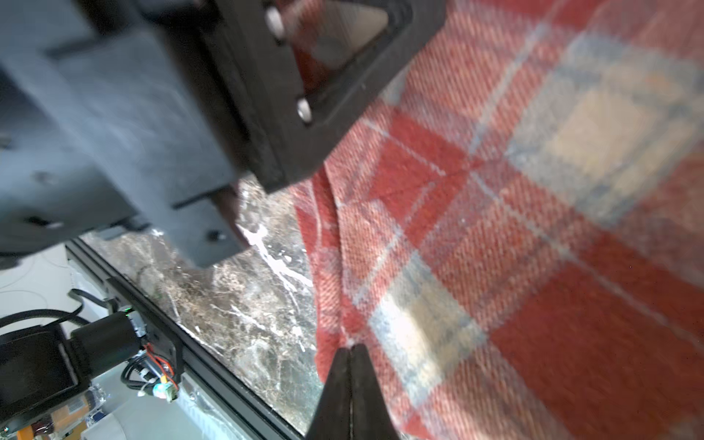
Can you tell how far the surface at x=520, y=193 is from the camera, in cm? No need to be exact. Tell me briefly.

It's about 9 centimetres away.

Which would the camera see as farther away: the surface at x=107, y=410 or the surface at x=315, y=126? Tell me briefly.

Probably the surface at x=107, y=410.

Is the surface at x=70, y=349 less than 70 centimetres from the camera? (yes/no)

yes

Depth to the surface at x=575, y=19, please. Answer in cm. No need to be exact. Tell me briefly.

Maybe 7 centimetres.

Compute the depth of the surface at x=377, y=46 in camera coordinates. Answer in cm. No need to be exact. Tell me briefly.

Close to 8 centimetres.

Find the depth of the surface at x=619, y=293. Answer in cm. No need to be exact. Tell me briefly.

It's about 8 centimetres away.

